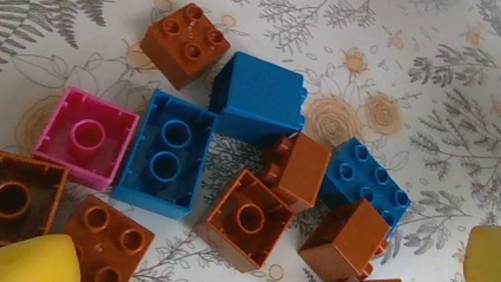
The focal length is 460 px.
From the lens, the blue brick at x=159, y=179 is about 0.19 m away.
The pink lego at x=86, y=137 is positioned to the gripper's left.
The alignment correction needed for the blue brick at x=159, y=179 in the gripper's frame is 0.05 m to the left and 0.05 m down.
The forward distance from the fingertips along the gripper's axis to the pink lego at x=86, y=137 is 0.09 m.
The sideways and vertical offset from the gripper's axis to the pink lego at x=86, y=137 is 0.08 m to the left and 0.03 m down.
